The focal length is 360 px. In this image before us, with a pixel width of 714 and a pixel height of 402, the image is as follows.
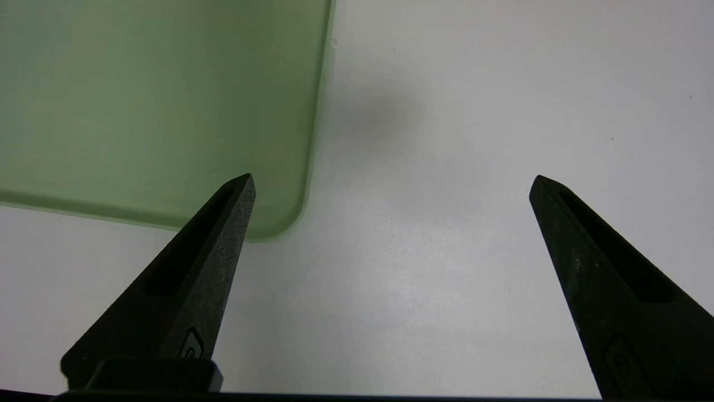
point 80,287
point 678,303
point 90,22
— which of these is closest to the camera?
point 678,303

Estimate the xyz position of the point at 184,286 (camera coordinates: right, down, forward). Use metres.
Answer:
(-0.036, 0.017, 0.074)

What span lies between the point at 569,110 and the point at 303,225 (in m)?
0.20

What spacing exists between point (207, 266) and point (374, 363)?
0.21 meters

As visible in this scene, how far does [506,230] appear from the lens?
0.835 feet

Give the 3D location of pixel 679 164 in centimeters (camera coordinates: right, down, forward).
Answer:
(22.4, -2.7, 25.2)

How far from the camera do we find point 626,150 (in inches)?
9.83

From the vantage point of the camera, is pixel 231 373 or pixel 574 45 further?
pixel 231 373

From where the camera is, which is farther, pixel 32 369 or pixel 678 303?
pixel 32 369

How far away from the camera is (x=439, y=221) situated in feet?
0.83

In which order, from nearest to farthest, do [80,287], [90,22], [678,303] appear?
[678,303] < [90,22] < [80,287]

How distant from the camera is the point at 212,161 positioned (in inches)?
9.58

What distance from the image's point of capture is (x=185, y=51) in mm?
234

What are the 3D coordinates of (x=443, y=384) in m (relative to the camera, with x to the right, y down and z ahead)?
(0.062, 0.135, 0.268)

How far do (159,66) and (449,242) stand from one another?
227mm

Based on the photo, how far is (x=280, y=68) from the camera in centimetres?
23.7

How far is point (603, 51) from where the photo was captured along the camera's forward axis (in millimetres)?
241

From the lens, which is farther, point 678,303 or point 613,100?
point 613,100

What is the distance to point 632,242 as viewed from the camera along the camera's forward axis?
0.846 feet

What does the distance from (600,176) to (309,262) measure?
213 mm

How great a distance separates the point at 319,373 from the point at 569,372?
0.19 metres

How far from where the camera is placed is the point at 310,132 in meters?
0.24

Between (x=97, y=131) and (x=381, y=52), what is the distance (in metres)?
0.20
